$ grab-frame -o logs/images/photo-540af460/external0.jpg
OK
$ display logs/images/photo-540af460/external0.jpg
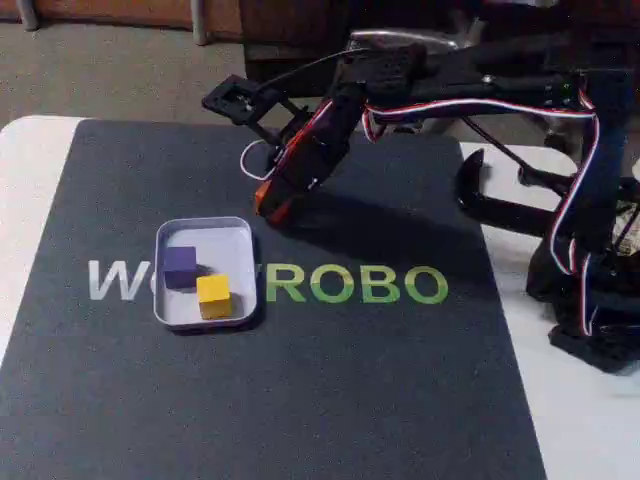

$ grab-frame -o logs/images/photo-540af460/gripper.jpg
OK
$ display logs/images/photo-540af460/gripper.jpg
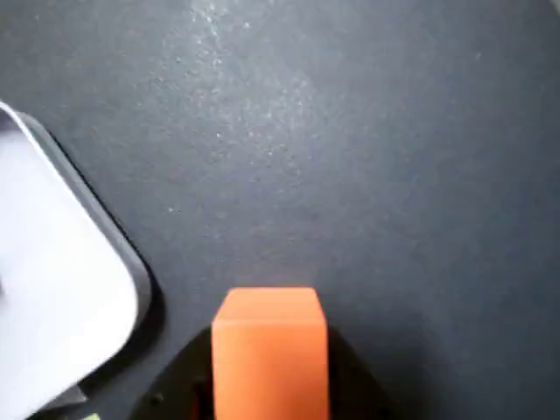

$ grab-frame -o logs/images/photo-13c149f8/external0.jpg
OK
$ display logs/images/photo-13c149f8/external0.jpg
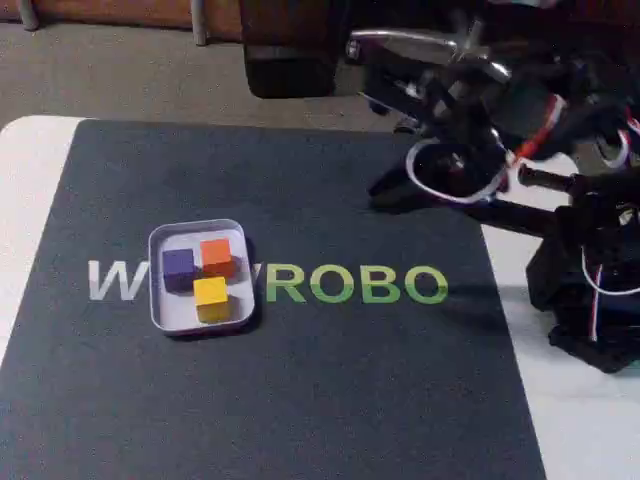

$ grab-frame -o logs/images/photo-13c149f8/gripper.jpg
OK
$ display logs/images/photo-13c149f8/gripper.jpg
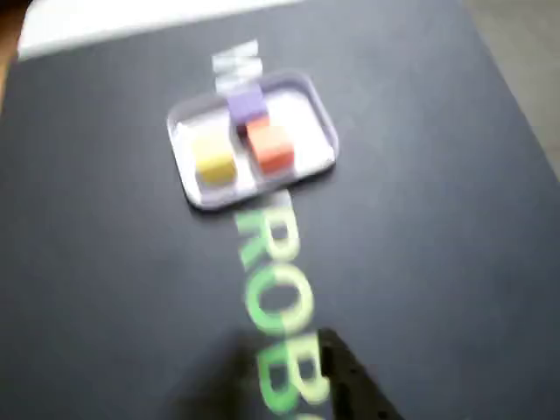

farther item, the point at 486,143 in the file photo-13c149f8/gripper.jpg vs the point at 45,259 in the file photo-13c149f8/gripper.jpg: the point at 486,143 in the file photo-13c149f8/gripper.jpg
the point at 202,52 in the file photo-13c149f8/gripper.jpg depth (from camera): 250 mm
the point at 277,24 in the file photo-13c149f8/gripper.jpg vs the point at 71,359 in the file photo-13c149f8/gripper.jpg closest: the point at 71,359 in the file photo-13c149f8/gripper.jpg
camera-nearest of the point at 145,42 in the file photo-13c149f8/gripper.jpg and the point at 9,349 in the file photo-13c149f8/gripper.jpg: the point at 9,349 in the file photo-13c149f8/gripper.jpg
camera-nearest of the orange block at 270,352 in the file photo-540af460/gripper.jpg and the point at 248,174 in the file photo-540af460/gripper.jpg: the orange block at 270,352 in the file photo-540af460/gripper.jpg
